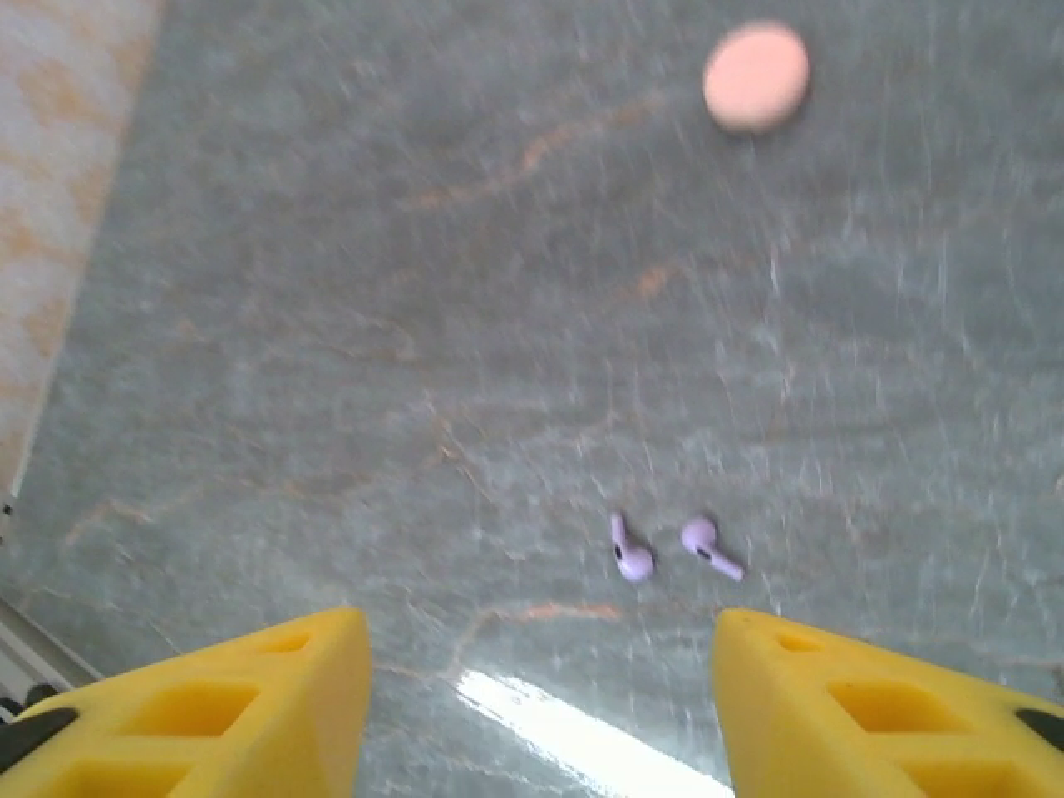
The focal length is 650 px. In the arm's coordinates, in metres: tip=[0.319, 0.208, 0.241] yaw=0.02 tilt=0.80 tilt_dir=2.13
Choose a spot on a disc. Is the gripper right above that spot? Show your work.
Disc: pixel (757, 75)
Going straight down, the gripper lands at: (777, 563)
Error right in the picture ≈ 0.013 m (as if seen from straight overhead; perspective puts the point's pixel left of the landing spot)
Error up in the picture ≈ 0.228 m
Picture right, in the arm's axes = (cos(yaw), sin(yaw)) = (cos(0.02), sin(0.02)) = (1.000, 0.020)
Picture up, in the arm's axes = (-sin(yaw), cos(yaw)) = (-0.020, 1.000)
Move = error right × picture right + error up × picture up = 0.013 × (1.000, 0.020) + 0.228 × (-0.020, 1.000) = (0.008, 0.228) m
Target = tip + move = (0.319, 0.208) + (0.008, 0.228) = (0.327, 0.436) m
Length of the move = √(0.008² + 0.228²) = 0.228 m
Lined up (within 0.02 m)? 0.228 ≥ 0.02, so no
